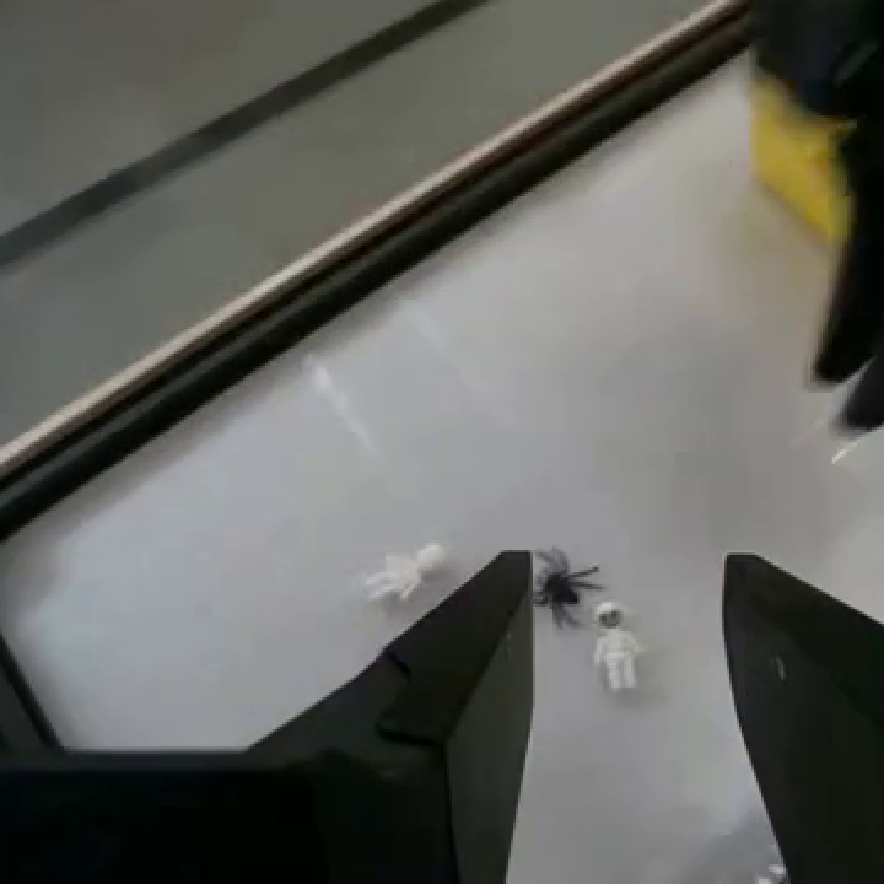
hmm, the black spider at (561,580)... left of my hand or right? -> Left
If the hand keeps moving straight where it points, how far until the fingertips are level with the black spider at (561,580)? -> About 7.8 inches
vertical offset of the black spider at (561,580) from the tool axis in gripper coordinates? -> 4.3 inches down
